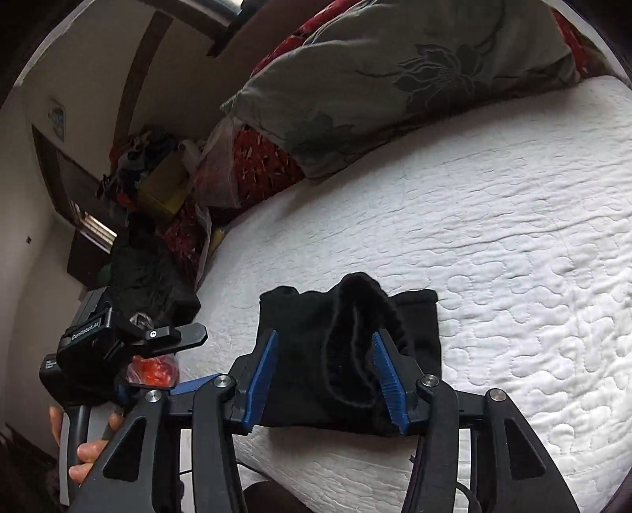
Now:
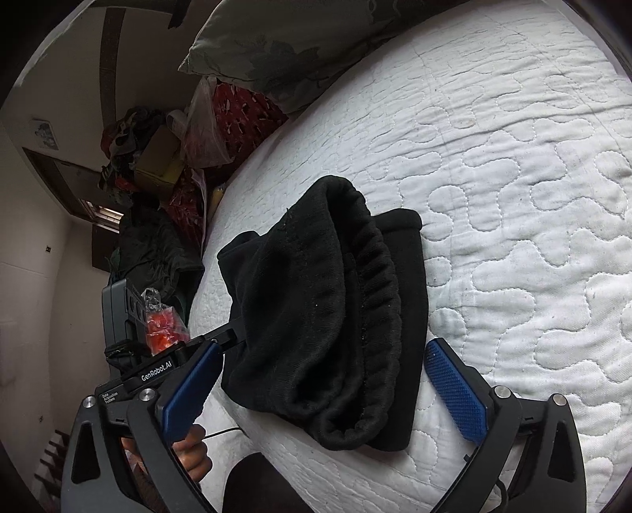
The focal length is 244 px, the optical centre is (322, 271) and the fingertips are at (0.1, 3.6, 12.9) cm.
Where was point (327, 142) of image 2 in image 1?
[363, 222]
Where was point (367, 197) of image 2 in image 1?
[403, 277]
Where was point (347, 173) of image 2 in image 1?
[386, 256]
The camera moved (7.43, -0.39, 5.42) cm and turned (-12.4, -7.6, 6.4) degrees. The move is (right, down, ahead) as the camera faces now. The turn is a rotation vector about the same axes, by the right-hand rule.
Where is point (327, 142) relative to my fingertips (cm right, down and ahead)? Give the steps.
In image 1: (363, 222)
Lens distortion: large, but it mostly cancels out here
Corrected for the turn = (363, 222) rotated by (12.4, 7.6, -6.4) degrees = (392, 154)
Parallax in x = 392 - 327 = 65 px
Pixels from centre = 392 - 322 = 70 px
Depth = (focal length * move right - pixels from centre * move ahead) / parallax = (244 * 7.43 - 70 * 5.42) / 65 = (1812.92 - 379.4) / 65 = 1433.52 / 65 = 22.1 cm
Right of the camera ~ 0.5 cm
Down from the camera ~ -13.0 cm
From the fingertips = (right, down, depth) - fingertips = (0.5, -13.0, 22.1) - (0.1, 3.6, 12.9) = (0.4, -16.6, 9.2) cm
Between the fingers? no
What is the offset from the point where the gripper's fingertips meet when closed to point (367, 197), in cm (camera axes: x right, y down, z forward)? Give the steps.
In image 1: (403, 277)
Lens distortion: small
Corrected for the turn = (403, 277) rotated by (12.4, 7.6, -6.4) degrees = (440, 211)
Parallax in x = 440 - 367 = 73 px
Pixels from centre = 440 - 322 = 118 px
Depth = (focal length * move right - pixels from centre * move ahead) / parallax = (244 * 7.43 - 118 * 5.42) / 73 = (1812.92 - 639.56) / 73 = 1173.36 / 73 = 16.1 cm
Right of the camera ~ 3.1 cm
Down from the camera ~ -5.1 cm
From the fingertips = (right, down, depth) - fingertips = (3.1, -5.1, 16.1) - (0.1, 3.6, 12.9) = (3.0, -8.7, 3.2) cm
Between the fingers? no
